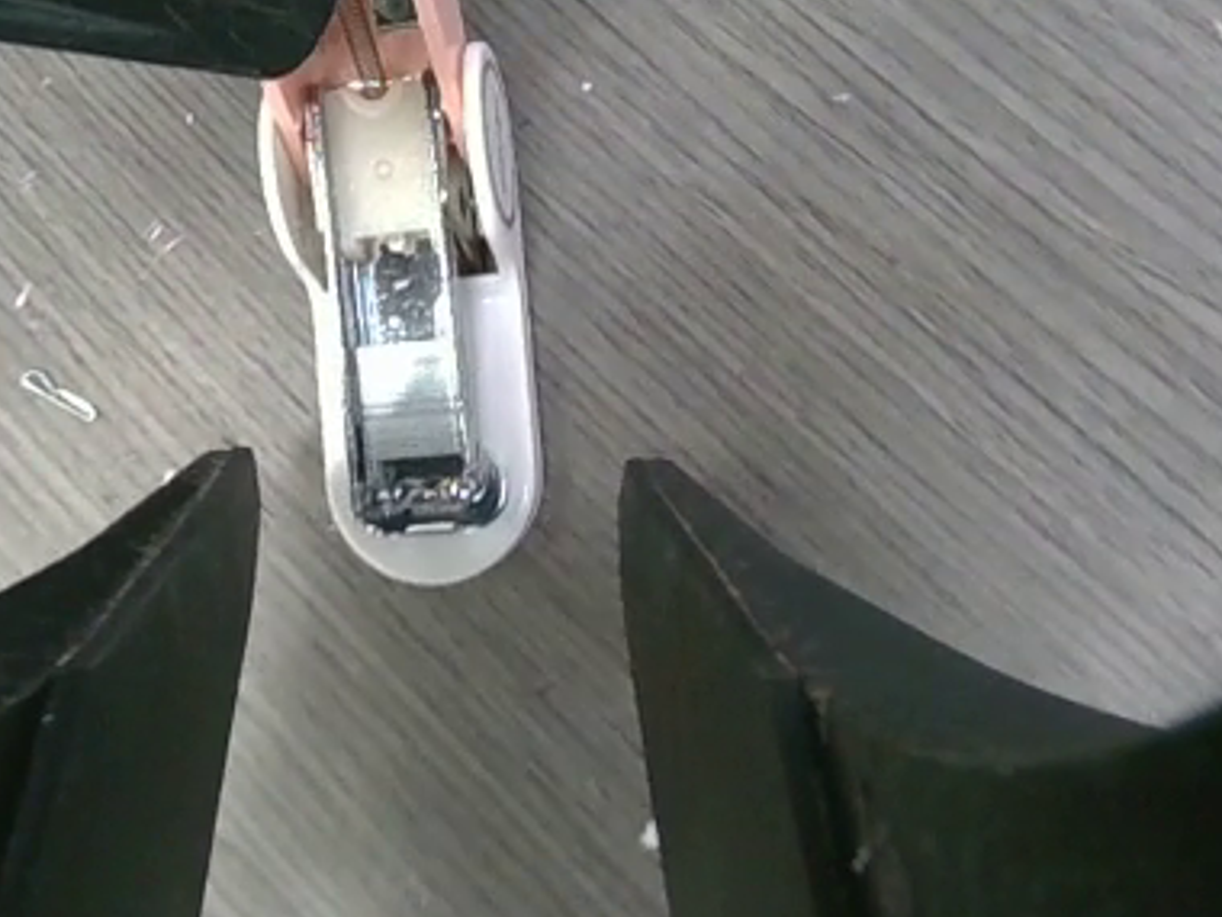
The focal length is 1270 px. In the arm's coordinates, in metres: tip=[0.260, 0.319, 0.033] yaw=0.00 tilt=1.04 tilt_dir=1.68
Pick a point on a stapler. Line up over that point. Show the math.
Stapler: pixel (416, 320)
Spot straight below the gripper: (437, 485)
Gap right in the picture ≈ -0.002 m
Gap up in the picture ≈ 0.020 m
Picture right, in the arm's axes = (cos(yaw), sin(yaw)) = (cos(0.00), sin(0.00)) = (1.000, 0.000)
Picture up, in the arm's axes = (-sin(yaw), cos(yaw)) = (0.000, 1.000)
Move = gap right × picture right + gap up × picture up = -0.002 × (1.000, 0.000) + 0.020 × (0.000, 1.000) = (-0.002, 0.020) m
Goal = tip + move = (0.260, 0.319) + (-0.002, 0.020) = (0.258, 0.339) m
Distance to move = √((-0.002)² + 0.020²) = 0.02010 m
Lined up already (within 0.02 m)? 0.02010 ≥ 0.02, so no
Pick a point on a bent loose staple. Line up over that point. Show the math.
Bent loose staple: pixel (53, 390)
Spot straight below the gripper: (437, 485)
Gap right in the picture ≈ -0.059 m
Gap up in the picture ≈ 0.014 m
Picture right, in the arm's axes = (cos(yaw), sin(yaw)) = (cos(0.00), sin(0.00)) = (1.000, 0.000)
Picture up, in the arm's axes = (-sin(yaw), cos(yaw)) = (0.000, 1.000)
Move = gap right × picture right + gap up × picture up = -0.059 × (1.000, 0.000) + 0.014 × (0.000, 1.000) = (-0.059, 0.014) m
Goal = tip + move = (0.260, 0.319) + (-0.059, 0.014) = (0.201, 0.333) m
Distance to move = √((-0.059)² + 0.014²) = 0.061 m
Lined up already (within 0.02 m)? 0.061 ≥ 0.02, so no
